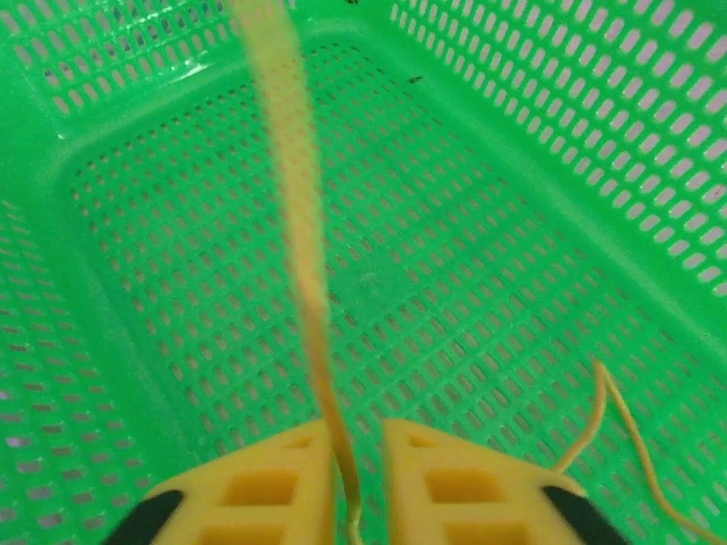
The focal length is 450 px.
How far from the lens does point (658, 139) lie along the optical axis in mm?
163

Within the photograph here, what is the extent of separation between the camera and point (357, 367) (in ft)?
0.56

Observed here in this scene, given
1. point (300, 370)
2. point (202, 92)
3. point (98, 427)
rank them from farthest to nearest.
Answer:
1. point (202, 92)
2. point (300, 370)
3. point (98, 427)

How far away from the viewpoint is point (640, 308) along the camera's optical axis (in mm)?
180

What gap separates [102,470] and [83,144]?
6.39 inches

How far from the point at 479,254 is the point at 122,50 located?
0.634 feet

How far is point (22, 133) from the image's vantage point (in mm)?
197

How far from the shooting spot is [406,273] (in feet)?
0.61

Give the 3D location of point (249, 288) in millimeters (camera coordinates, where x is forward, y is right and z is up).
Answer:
(184, -44, -6)

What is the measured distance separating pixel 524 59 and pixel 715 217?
0.10 m

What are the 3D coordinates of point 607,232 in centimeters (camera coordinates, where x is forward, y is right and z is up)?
(19.0, 10.8, 1.8)

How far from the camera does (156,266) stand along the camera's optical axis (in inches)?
7.42

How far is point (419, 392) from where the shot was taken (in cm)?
16.6

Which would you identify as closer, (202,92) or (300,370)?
(300,370)

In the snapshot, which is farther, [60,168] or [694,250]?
[60,168]

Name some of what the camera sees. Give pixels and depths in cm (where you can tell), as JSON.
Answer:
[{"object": "yellow cable", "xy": [299, 216]}, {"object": "green basket", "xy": [637, 170], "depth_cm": 17.4}]

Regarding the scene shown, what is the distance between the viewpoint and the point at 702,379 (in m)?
0.17

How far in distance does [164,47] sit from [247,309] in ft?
0.47
